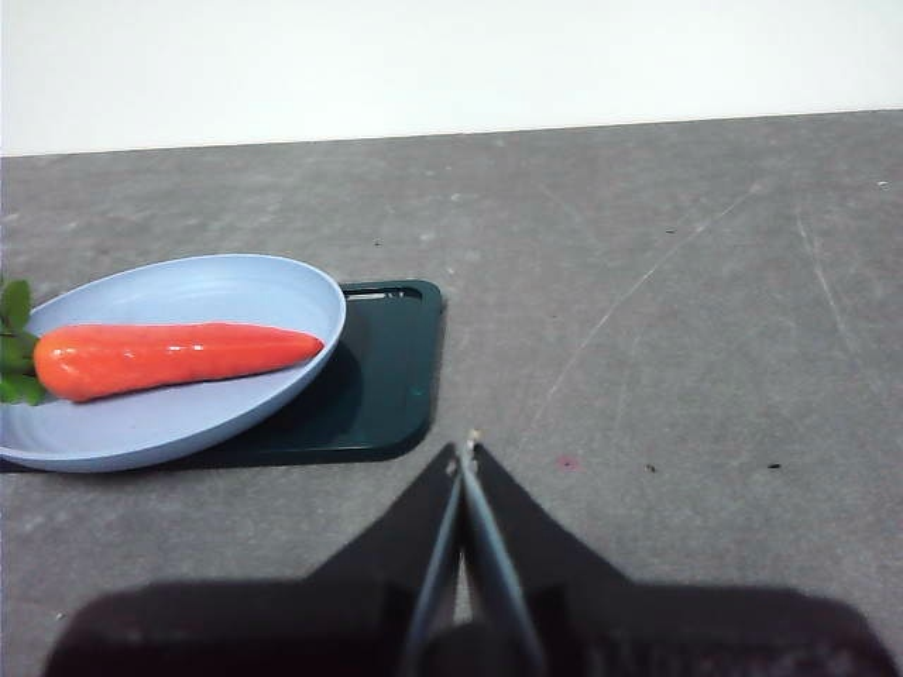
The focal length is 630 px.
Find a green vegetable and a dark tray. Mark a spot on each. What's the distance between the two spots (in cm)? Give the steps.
Green vegetable: pixel (20, 387), depth ≈ 33.0 cm
Dark tray: pixel (364, 409), depth ≈ 32.5 cm
Difference across the image ≈ 17.9 cm
Depth difference = 33.0 - 32.5 = 0.5 cm
Distance = √(difference across the image² + depth difference²) = √(17.9² + 0.5²) = 17.9 cm
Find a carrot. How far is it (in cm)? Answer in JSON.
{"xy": [86, 363], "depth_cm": 31.9}
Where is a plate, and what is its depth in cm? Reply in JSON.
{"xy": [161, 423], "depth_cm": 31.9}
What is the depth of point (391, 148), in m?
0.70
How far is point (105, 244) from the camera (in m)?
0.54
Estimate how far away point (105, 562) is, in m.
0.26
